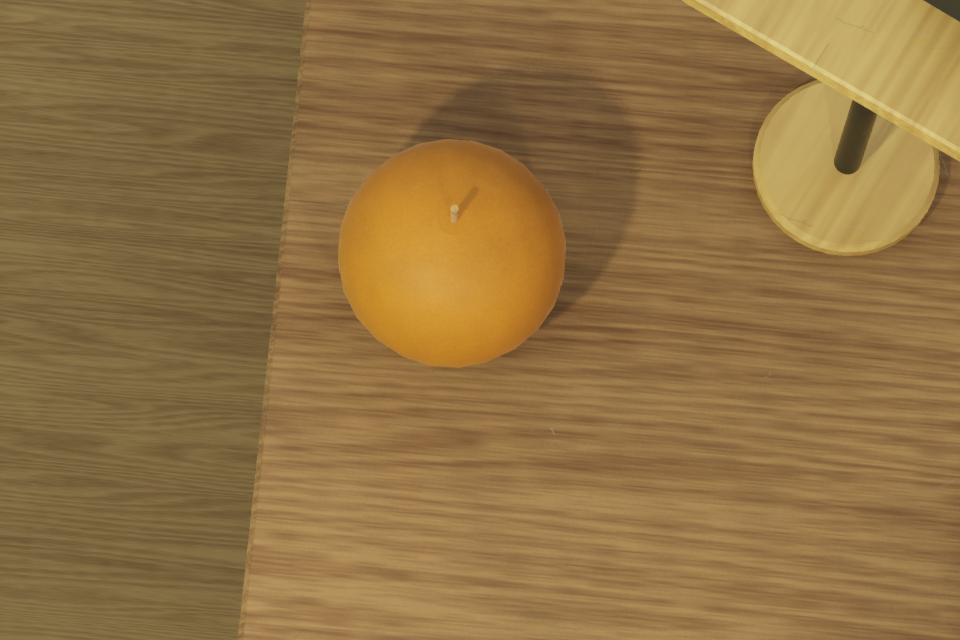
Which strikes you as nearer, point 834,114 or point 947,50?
point 947,50

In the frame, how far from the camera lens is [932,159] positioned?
4.548 feet

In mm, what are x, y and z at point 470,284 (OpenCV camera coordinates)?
(-3, -11, 1311)

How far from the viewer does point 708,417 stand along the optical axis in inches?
53.76

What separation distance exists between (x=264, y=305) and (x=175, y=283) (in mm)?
45

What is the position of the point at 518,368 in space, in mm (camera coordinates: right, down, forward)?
(13, 16, 1369)

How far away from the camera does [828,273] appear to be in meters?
1.382

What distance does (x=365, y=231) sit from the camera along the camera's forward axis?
1.322 m

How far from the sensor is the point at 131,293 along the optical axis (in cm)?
205.7

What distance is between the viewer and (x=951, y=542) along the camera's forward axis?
1355 millimetres

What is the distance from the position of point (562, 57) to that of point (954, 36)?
0.722 ft

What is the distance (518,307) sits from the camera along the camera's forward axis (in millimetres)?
1321

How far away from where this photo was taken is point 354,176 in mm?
1388

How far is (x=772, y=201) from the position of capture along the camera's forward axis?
138.0 cm

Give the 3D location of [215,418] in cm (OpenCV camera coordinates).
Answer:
(-12.9, 4.8, 203.9)

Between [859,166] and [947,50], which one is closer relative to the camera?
[947,50]

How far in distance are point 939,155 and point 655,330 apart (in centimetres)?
11.4

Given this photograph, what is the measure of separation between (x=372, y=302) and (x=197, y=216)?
75.6cm

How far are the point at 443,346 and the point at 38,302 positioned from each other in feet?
2.493

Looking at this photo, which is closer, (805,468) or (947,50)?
(947,50)

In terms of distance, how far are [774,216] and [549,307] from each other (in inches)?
3.62
